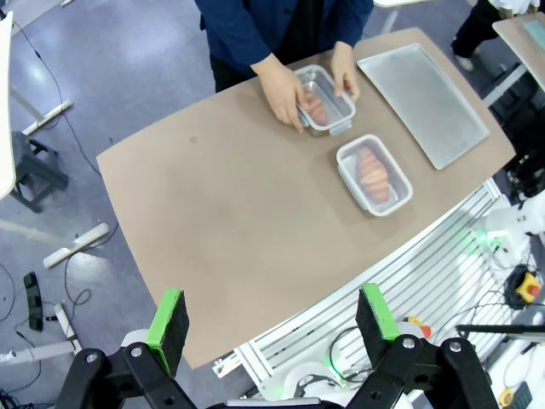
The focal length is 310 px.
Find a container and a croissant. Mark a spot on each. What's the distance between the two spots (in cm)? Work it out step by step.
Container: at (400, 187), depth ≈ 72.2 cm
Croissant: at (371, 170), depth ≈ 72.4 cm
Difference in the image plane ≈ 8.5 cm
Depth difference = 72.4 - 72.2 = 0.2 cm
Distance = √(difference in the image plane² + depth difference²) = √(8.5² + 0.2²) = 8.5 cm
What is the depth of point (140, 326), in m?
1.470
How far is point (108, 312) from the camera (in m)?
1.474
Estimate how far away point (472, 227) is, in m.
0.891
